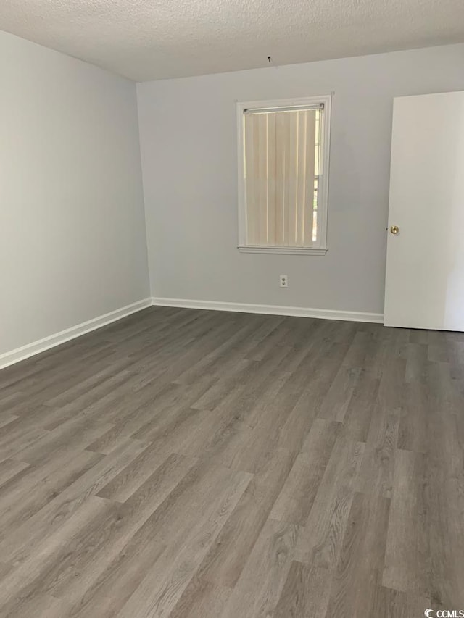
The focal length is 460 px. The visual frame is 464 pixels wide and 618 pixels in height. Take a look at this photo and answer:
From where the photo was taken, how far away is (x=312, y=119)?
14.2ft

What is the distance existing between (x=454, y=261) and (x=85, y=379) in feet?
10.6

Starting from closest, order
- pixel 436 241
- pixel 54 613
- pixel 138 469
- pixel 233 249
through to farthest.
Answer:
pixel 54 613, pixel 138 469, pixel 436 241, pixel 233 249

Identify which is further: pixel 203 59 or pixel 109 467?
pixel 203 59

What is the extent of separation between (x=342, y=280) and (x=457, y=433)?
2322mm

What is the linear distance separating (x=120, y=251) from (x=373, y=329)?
2.70 meters

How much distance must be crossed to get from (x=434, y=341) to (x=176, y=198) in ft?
9.85

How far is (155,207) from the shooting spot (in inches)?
204

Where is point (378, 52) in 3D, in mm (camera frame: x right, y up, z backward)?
(1266, 2224, -3961)

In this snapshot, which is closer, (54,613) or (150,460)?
(54,613)

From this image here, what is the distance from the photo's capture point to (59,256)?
4043 millimetres

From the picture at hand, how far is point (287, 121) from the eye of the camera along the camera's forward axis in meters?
4.40

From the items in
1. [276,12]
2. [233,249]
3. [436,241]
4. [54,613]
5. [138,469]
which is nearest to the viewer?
[54,613]

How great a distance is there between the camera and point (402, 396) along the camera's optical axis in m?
2.89

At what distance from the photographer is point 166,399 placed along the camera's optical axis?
9.65 feet

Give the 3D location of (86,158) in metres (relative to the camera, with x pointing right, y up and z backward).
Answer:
(-1.36, 1.41, -4.28)

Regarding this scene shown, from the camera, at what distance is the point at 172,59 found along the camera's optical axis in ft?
13.2

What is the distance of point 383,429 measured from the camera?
2.51 meters

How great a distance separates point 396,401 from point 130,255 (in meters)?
3.28

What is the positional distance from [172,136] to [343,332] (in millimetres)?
2739

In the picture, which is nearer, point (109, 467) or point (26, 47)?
point (109, 467)

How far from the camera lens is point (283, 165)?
450 centimetres

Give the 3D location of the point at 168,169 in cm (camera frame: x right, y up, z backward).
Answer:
(-69, 152, -500)
